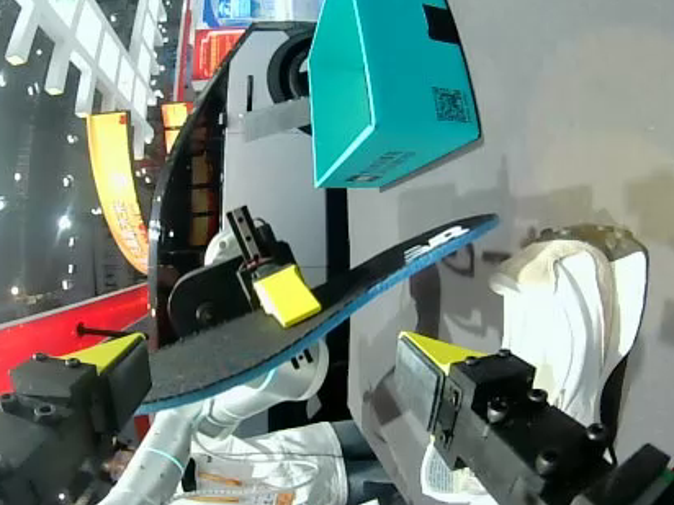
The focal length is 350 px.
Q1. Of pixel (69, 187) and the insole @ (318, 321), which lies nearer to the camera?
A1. the insole @ (318, 321)

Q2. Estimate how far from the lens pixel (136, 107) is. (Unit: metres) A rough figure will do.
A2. 5.79 metres

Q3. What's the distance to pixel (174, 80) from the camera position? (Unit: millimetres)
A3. 5954 millimetres

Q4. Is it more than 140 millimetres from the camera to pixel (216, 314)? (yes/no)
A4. yes

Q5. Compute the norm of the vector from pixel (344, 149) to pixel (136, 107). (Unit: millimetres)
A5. 7055 millimetres

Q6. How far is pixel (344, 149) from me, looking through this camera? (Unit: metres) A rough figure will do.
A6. 0.71 metres

